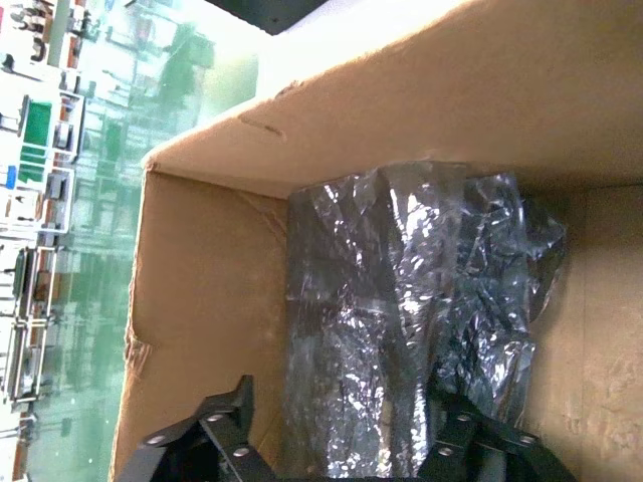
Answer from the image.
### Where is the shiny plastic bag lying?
The shiny plastic bag is lying inside the cardboard box.

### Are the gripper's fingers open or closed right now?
Open, with the fingers apart.

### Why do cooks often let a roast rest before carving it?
So it keeps its juices.

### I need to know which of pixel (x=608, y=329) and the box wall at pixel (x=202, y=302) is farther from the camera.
The box wall at pixel (x=202, y=302).

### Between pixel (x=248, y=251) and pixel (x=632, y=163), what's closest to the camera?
Pixel (x=632, y=163).

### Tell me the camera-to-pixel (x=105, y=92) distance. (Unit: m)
4.74 m.

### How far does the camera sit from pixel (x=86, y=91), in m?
5.56 m.

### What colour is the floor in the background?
The floor is green.

